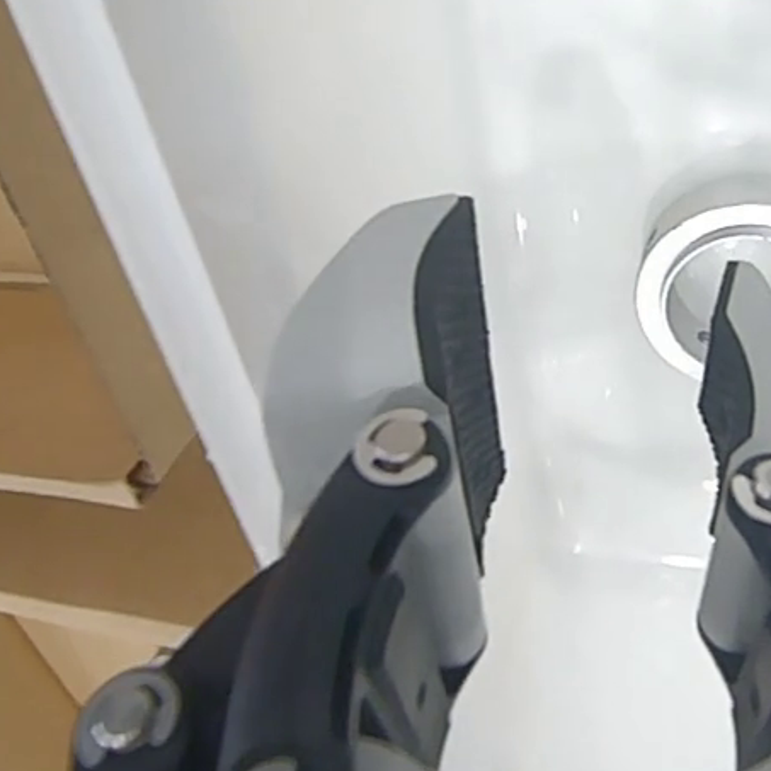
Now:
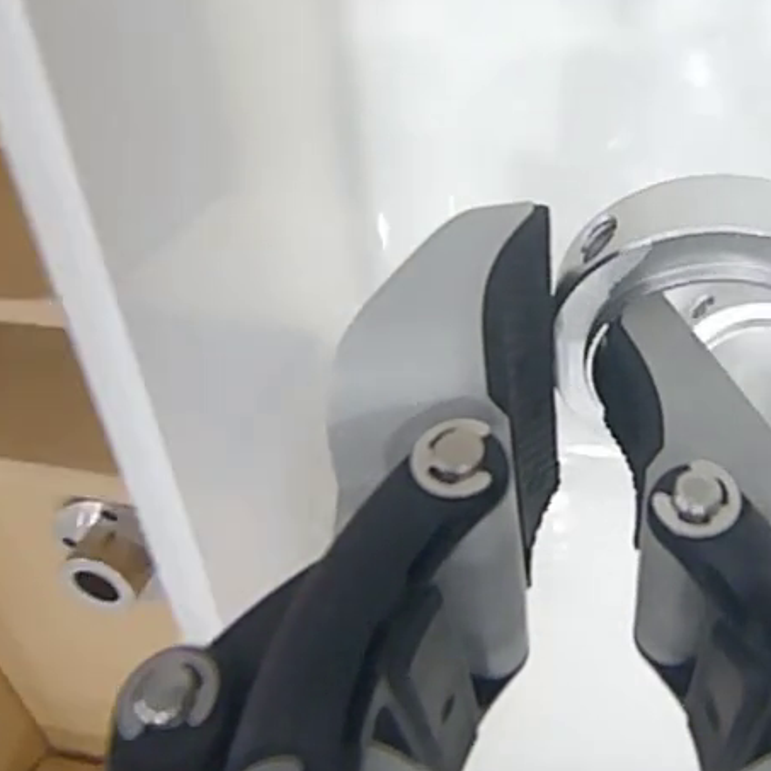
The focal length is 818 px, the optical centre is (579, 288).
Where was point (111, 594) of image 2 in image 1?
hidden
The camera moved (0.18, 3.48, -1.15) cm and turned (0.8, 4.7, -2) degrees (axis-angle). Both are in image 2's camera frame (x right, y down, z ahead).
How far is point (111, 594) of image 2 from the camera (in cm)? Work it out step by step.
Same point in image 1: hidden, so can't triangulate
Estimated depth: about 29.8 cm
